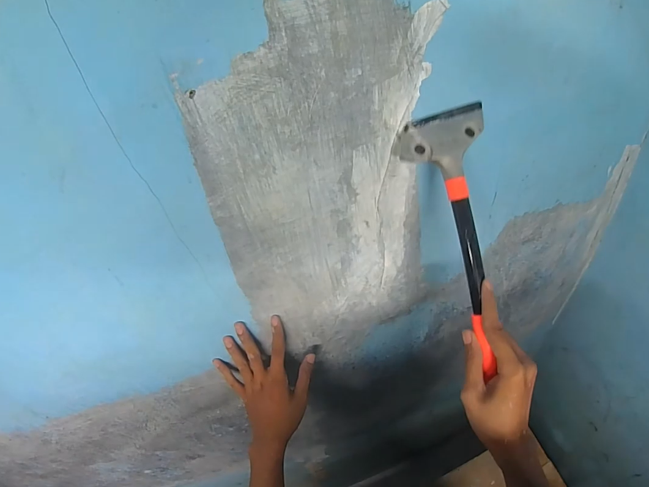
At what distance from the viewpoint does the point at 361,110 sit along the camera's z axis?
32.5 centimetres

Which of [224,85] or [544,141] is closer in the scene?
[224,85]

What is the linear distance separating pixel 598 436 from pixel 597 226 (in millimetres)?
849

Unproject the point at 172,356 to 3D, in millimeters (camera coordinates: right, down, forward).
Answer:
(-203, 147, 456)

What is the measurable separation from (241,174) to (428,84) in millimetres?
194

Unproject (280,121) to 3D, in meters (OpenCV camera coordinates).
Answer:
(-0.037, -0.103, 0.305)

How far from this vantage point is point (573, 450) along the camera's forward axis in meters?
1.13

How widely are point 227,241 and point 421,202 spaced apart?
22.9 centimetres

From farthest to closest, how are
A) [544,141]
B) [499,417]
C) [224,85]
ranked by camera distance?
[544,141]
[499,417]
[224,85]

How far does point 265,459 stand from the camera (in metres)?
0.42

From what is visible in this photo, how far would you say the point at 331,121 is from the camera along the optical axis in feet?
1.05

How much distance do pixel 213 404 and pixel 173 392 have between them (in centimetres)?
8.6

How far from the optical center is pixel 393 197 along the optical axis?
16.33 inches

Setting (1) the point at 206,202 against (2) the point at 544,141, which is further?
(2) the point at 544,141

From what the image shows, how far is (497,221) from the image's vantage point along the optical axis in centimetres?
53.1

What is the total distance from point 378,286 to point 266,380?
8.00 inches

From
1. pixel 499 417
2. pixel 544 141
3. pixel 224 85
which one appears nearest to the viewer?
pixel 224 85

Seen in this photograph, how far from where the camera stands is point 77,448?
521mm

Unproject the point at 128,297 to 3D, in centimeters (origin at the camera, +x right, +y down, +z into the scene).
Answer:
(-20.9, 5.4, 35.9)

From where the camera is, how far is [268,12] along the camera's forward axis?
0.24m

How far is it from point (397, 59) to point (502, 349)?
28.5cm

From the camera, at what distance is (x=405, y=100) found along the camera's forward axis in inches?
13.09

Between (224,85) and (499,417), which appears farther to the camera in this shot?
(499,417)
